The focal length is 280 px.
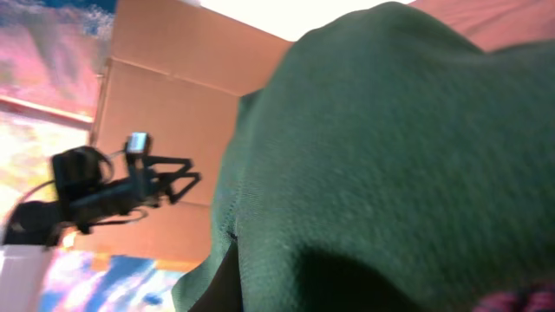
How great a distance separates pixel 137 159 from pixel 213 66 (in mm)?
545

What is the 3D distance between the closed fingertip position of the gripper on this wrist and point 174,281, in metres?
1.022

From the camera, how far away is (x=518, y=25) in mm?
293

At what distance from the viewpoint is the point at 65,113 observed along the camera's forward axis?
870 mm

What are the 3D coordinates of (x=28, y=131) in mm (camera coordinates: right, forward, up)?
(-759, 857, 72)

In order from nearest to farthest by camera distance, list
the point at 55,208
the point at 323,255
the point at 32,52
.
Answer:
the point at 323,255
the point at 55,208
the point at 32,52

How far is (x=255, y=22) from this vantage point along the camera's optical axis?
2.857 ft

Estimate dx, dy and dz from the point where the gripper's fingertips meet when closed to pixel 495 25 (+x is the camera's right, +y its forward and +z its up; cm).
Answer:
(25.0, 22.0, 18.1)

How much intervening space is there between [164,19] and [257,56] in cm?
30.6

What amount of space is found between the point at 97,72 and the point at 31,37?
0.191 m

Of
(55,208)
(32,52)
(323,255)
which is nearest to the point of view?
(323,255)

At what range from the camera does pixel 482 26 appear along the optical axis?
33.0cm

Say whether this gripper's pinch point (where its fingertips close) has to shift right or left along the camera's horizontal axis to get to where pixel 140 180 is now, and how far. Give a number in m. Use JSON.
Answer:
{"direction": "left", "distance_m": 0.209}

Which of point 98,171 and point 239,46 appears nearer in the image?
point 98,171

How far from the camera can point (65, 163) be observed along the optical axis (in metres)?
0.467

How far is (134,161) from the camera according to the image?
46.5 centimetres

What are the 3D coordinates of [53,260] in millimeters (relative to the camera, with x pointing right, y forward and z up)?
(-347, 435, -165)

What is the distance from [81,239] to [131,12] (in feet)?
2.365

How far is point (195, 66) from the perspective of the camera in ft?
2.981

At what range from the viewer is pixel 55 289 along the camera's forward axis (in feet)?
2.894

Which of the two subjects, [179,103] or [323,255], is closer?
[323,255]

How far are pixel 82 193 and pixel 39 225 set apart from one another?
0.071 metres

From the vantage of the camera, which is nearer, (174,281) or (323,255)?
(323,255)

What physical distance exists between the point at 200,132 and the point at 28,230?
0.582 meters

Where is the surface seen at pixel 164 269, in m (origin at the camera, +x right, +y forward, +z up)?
(-0.377, 0.954, -0.393)

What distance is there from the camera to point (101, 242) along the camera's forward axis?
89.2cm

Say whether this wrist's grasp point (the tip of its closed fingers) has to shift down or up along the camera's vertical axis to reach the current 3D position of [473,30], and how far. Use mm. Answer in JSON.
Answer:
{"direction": "up", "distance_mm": 186}
